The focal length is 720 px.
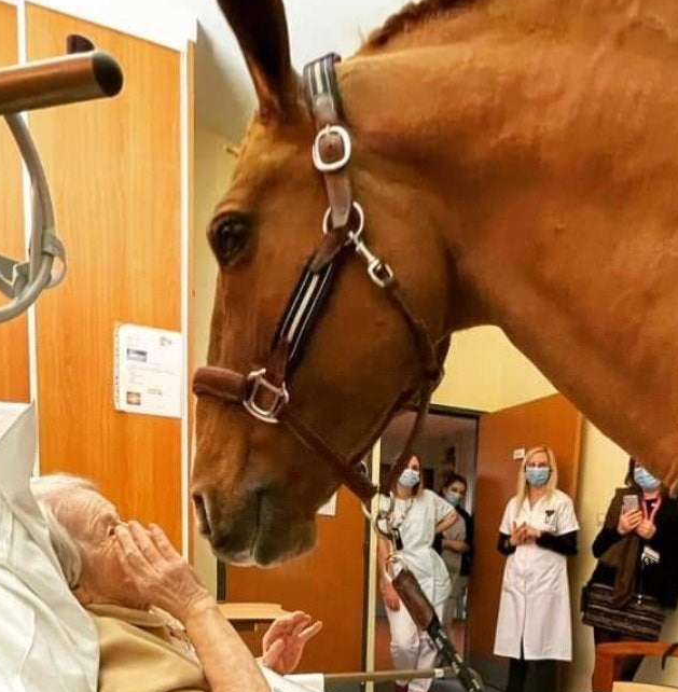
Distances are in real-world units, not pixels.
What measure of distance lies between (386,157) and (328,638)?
9.36ft

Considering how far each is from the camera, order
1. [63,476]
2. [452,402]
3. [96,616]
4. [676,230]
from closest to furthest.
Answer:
[676,230]
[96,616]
[63,476]
[452,402]

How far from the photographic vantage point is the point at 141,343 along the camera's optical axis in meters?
2.18

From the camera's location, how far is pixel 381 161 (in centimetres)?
59

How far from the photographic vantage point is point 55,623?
79 cm

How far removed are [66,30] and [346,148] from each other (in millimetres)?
1914

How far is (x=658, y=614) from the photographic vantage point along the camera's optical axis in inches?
99.8

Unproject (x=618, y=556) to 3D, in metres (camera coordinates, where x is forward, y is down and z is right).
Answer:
(2.70, 0.83, 1.10)

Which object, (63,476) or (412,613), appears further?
(63,476)

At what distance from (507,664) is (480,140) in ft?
11.6

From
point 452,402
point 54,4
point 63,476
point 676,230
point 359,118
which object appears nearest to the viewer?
point 676,230

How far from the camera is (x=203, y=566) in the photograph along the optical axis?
2.81m

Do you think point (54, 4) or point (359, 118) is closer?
point (359, 118)

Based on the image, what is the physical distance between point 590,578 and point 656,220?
9.07 ft

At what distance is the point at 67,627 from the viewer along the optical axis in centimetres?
82

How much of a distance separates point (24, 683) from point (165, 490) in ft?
4.82

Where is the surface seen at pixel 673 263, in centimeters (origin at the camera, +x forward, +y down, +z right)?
(47, -5, 22)

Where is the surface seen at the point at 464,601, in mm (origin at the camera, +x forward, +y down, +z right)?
(4049, 1501, 734)

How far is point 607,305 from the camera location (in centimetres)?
50

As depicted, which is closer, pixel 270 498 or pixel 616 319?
pixel 616 319

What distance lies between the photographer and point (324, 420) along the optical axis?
0.64m

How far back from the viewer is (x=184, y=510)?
2165 millimetres

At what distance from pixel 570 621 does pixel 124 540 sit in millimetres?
2622
